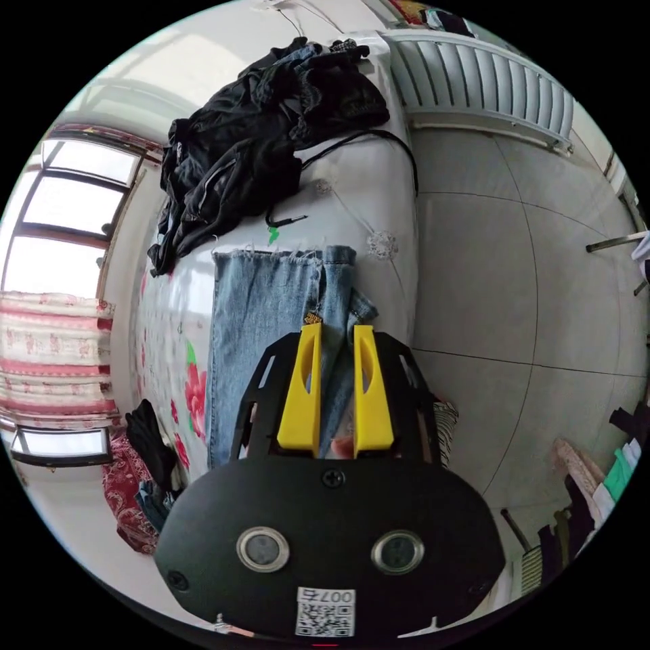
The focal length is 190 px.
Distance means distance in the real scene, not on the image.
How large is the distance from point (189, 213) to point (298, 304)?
340 mm

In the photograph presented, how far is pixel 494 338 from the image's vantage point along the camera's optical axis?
27.56 inches

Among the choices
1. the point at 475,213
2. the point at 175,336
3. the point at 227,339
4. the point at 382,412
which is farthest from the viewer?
the point at 475,213

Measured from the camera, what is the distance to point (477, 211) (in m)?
0.714

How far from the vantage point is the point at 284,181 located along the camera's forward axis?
20.5 cm

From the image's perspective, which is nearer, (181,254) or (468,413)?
(181,254)

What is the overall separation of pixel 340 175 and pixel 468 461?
4.121ft

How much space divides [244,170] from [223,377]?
29.8 cm

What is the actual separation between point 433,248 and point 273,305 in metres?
0.983

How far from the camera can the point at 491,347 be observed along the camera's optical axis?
27.83 inches

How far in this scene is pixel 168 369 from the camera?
534mm

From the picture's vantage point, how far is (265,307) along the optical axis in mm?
229

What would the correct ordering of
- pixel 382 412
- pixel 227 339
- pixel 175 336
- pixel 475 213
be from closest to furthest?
1. pixel 382 412
2. pixel 227 339
3. pixel 175 336
4. pixel 475 213

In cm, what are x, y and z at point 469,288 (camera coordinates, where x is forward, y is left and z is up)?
(77.2, -71.1, 21.7)

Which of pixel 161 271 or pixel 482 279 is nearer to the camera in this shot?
pixel 161 271

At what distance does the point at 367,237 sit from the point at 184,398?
596mm

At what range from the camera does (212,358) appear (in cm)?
28.1

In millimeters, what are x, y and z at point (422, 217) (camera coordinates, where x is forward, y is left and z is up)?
(860, -533, 634)

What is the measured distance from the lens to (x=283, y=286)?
0.216m

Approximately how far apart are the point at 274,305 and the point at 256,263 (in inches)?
2.49

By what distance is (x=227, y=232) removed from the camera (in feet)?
1.114

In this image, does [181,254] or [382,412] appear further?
[181,254]

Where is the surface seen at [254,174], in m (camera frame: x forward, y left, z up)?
(0.173, 0.086, 0.189)
